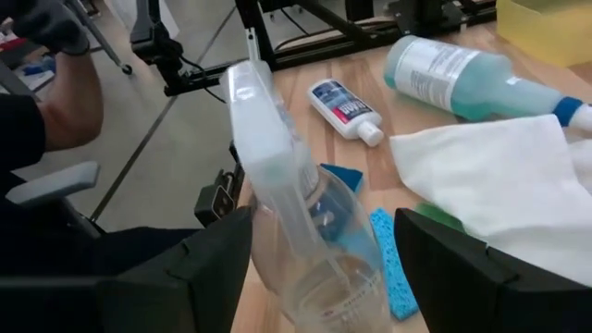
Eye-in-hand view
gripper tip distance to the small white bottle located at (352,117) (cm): 36
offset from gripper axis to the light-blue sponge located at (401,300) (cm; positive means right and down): 8, 15
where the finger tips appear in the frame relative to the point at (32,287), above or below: above
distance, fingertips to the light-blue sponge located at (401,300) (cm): 20
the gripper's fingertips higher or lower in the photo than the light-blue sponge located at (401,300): higher
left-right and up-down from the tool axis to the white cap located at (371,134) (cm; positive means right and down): 9, 5
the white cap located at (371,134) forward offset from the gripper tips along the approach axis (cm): 32
